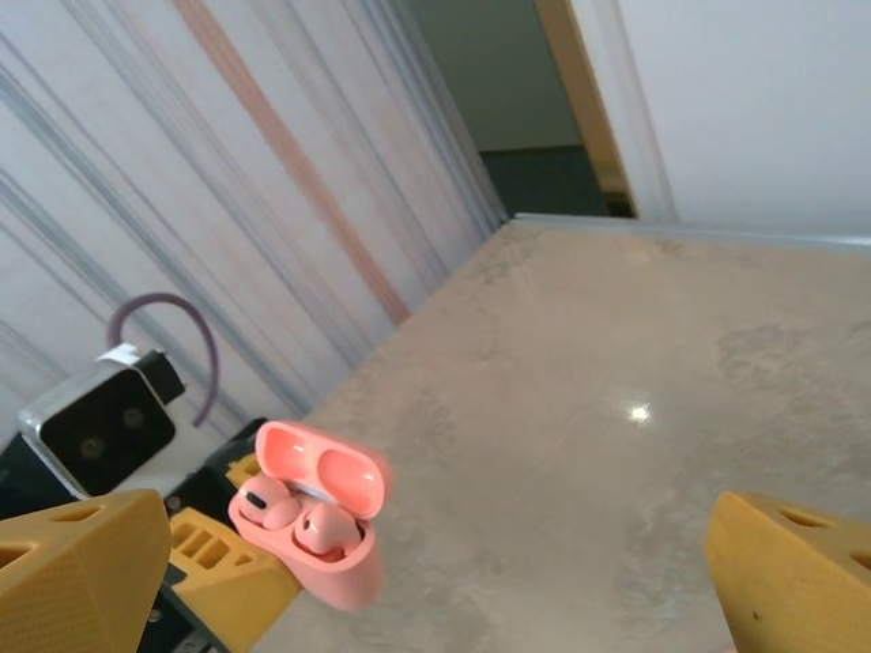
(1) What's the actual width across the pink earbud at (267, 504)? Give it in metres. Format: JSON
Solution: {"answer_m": 0.02}
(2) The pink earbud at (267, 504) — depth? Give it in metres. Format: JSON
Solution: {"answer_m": 0.18}
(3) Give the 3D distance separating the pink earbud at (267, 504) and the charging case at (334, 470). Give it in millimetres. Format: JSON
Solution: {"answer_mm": 25}
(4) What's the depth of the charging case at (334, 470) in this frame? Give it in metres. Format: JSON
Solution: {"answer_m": 0.18}
